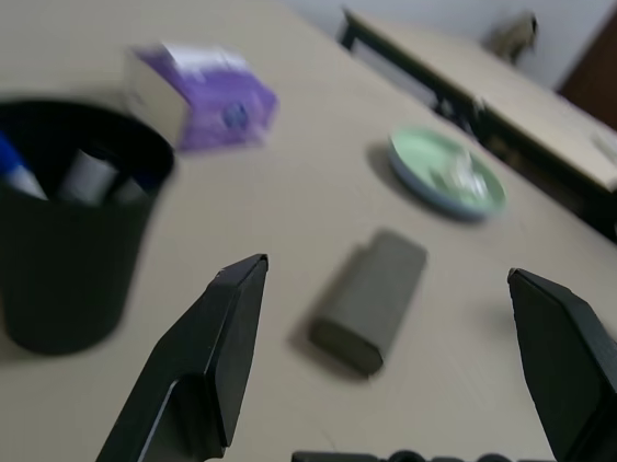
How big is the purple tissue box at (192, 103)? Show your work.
Actual size ~ 14.8 cm
Edges: (126, 88), (271, 122)
Size in the image = sqrt((271 - 126)**2 + (122 - 88)**2) = 149 px
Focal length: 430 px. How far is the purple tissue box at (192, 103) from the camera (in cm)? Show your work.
Distance from the camera = focal length * actual size / size in the image = 430 * 14.8 / 149 = 42.7 cm
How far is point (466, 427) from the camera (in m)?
0.33
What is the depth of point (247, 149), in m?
0.49
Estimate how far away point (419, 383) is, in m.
0.34
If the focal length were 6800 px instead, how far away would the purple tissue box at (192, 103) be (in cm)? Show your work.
Distance from the camera = focal length * actual size / size in the image = 6800 * 14.8 / 149 = 675.4 cm
